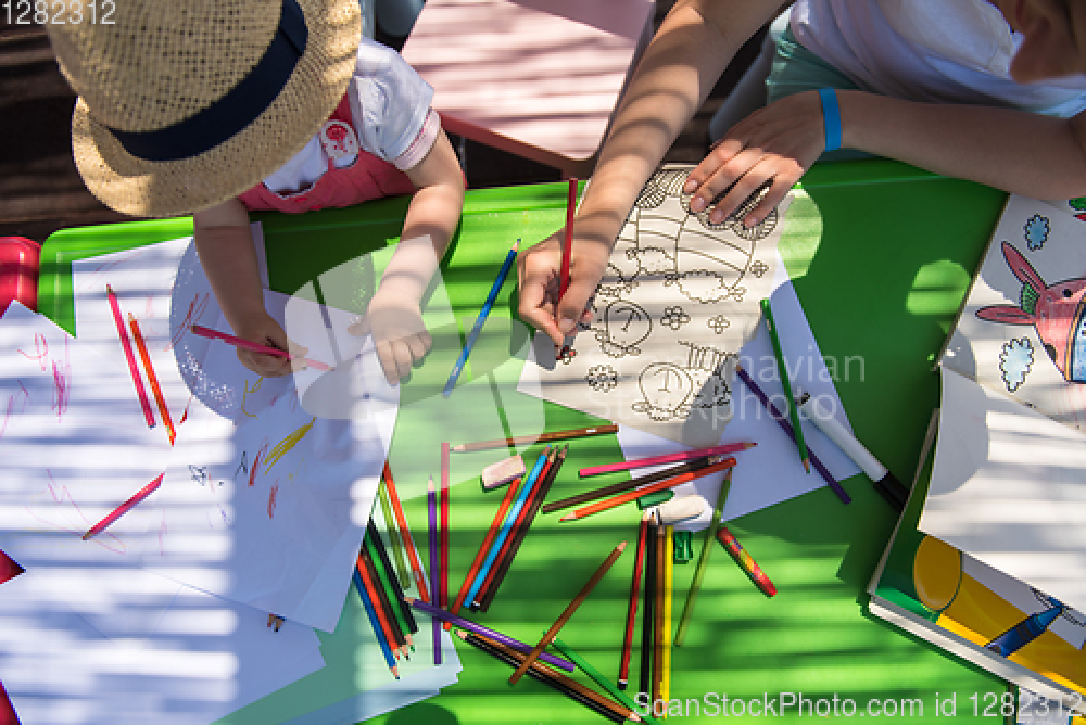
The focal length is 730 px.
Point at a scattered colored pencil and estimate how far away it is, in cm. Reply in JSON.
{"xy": [433, 558], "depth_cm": 67.1}
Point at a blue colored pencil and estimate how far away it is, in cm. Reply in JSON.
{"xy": [481, 318], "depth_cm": 73.4}
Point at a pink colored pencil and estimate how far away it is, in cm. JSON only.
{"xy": [665, 459], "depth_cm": 67.7}
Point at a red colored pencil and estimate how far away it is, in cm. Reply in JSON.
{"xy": [633, 602], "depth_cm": 64.8}
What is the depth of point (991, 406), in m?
0.652
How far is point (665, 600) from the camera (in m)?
0.647
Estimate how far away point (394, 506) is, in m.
0.686
